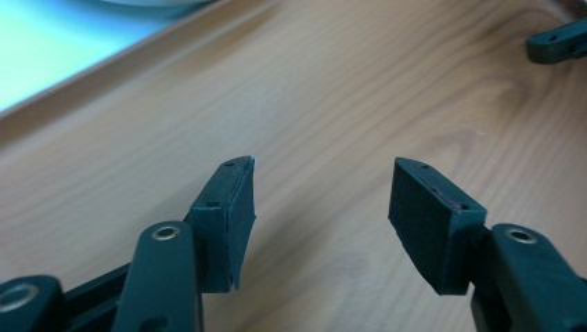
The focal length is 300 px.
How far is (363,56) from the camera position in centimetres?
18.0

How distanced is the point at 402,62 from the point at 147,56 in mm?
143

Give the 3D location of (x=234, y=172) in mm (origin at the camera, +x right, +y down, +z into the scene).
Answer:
(-18, 2, 90)

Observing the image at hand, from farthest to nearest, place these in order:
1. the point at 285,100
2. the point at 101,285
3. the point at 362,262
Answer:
1. the point at 285,100
2. the point at 362,262
3. the point at 101,285

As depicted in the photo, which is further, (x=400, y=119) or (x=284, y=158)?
(x=400, y=119)

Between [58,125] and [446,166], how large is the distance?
0.625 ft

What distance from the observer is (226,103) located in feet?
0.497

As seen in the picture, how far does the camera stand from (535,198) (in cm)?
16.9

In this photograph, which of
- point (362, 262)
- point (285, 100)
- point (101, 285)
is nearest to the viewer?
point (101, 285)

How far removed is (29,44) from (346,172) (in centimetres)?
16.6

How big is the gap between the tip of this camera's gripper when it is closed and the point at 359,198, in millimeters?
42

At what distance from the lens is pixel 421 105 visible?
0.574 ft

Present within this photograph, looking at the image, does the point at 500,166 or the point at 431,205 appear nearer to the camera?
the point at 431,205

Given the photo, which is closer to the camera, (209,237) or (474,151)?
(209,237)

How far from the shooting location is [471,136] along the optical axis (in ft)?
0.572

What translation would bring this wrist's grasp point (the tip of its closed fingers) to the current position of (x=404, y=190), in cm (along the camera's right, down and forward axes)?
(2.4, 0.0, -2.2)

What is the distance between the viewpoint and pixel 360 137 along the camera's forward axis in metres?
0.160

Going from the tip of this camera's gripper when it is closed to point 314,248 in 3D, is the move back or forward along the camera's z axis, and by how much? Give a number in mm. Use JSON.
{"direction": "forward", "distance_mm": 21}

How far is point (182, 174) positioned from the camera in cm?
13.5

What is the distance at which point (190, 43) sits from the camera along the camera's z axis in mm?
157

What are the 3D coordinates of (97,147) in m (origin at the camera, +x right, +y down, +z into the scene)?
(-0.086, -0.008, 0.131)

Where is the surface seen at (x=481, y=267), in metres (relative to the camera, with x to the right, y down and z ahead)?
(0.044, 0.024, 0.070)

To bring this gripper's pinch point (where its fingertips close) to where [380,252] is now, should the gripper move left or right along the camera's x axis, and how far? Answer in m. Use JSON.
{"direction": "right", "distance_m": 0.031}

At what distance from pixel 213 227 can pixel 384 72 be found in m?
0.148

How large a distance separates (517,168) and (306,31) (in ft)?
0.482

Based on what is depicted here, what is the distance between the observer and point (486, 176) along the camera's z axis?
167mm

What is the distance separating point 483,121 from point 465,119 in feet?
0.042
